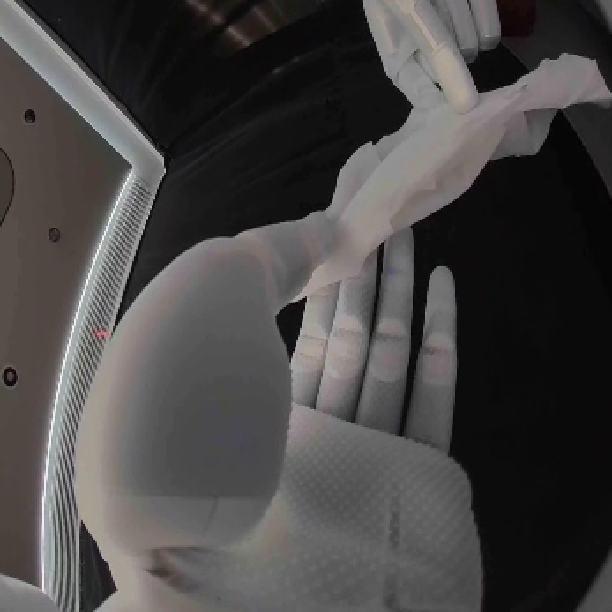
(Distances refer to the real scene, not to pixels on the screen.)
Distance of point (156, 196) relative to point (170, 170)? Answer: approximately 19.2 centimetres
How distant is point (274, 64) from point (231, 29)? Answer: approximately 26.8 centimetres
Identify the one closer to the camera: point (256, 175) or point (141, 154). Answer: point (256, 175)
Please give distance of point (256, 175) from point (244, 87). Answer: approximately 56.4 centimetres
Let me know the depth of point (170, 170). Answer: approximately 141.0 centimetres
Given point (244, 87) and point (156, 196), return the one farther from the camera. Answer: point (156, 196)
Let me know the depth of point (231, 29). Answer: approximately 80.8 centimetres
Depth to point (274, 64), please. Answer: approximately 98.3 centimetres
